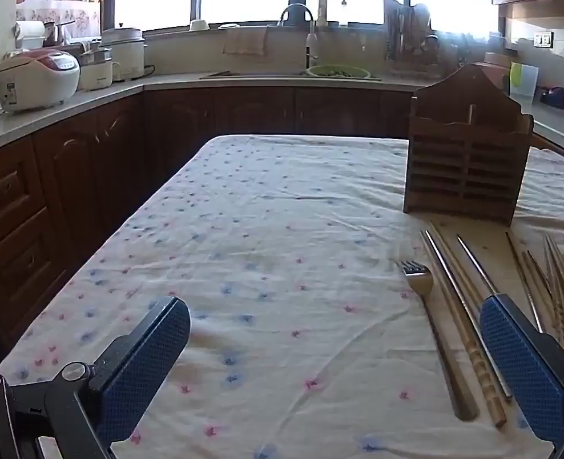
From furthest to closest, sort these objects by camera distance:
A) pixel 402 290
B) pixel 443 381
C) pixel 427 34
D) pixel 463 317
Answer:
1. pixel 427 34
2. pixel 402 290
3. pixel 463 317
4. pixel 443 381

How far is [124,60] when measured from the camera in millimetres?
1597

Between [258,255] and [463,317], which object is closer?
[463,317]

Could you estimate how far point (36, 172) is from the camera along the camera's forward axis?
877mm

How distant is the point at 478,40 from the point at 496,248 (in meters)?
1.848

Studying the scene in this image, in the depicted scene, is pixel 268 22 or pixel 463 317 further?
pixel 268 22

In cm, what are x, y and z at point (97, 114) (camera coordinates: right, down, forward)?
(-71.0, -40.9, 115.3)

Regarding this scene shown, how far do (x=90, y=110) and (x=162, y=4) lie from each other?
127.8 cm

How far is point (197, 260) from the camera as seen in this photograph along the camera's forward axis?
1.073 ft

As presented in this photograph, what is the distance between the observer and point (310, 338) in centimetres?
23.9

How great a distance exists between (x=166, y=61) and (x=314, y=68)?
0.960m

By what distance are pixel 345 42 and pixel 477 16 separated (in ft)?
2.795

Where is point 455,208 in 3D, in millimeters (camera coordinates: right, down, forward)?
(206, -22, 385)

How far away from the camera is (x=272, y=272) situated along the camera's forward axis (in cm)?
30.9

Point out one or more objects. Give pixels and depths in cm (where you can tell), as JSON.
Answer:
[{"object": "cloth-covered table", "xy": [264, 255], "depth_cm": 33.3}, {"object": "sink", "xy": [293, 74]}, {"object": "metal fork", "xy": [432, 324], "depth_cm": 24.1}, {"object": "brown wooden utensil holder", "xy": [468, 162], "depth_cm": 35.2}]

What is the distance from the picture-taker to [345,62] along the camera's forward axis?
68.57 inches

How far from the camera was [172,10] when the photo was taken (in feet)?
6.191

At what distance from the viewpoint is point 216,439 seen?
170mm
